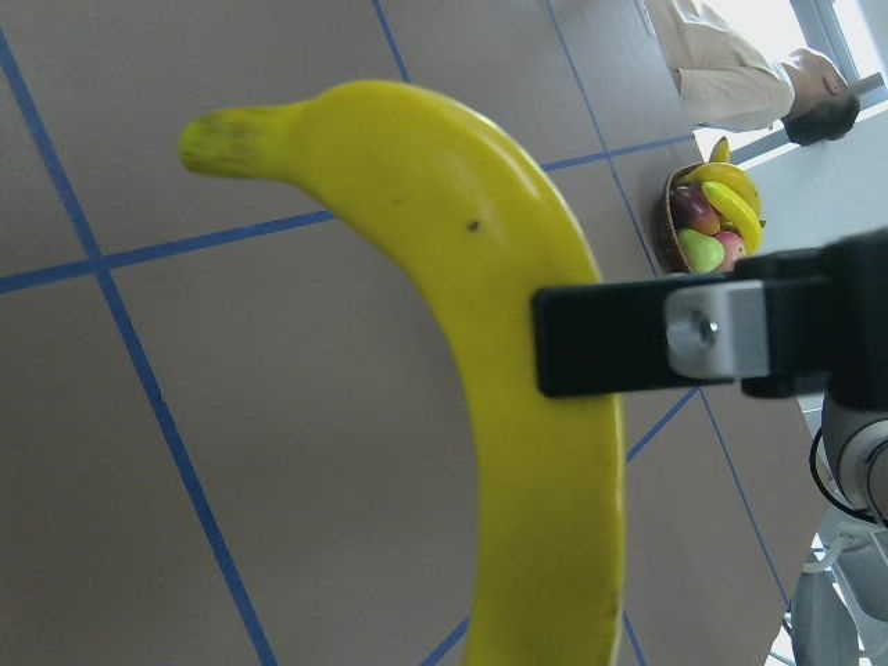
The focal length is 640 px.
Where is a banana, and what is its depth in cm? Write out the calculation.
Position in the image: (414, 169)
Endpoints: (325, 95), (619, 615)
Size in pixels = √((619 − 325)² + (615 − 95)²) = 597 px
Physical size ≈ 13.5 cm
Distance = focal length × physical size / size in pixels = 640 × 13.5 / 597 = 14.5 cm
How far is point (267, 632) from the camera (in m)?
0.462
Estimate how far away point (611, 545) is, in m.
0.139
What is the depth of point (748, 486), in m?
1.067
